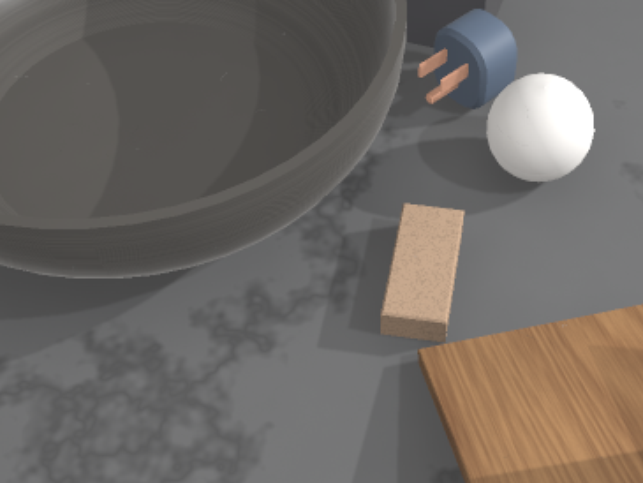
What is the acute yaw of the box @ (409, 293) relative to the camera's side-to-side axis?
79°

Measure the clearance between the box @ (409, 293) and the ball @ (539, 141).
1 inch

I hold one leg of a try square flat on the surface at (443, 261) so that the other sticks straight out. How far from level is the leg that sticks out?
90°

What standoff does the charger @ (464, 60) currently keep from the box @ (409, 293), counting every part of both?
2 inches

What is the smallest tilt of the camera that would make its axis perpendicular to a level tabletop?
40°

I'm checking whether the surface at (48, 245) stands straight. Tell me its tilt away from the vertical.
3°

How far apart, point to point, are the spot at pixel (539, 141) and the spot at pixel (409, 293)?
3 inches

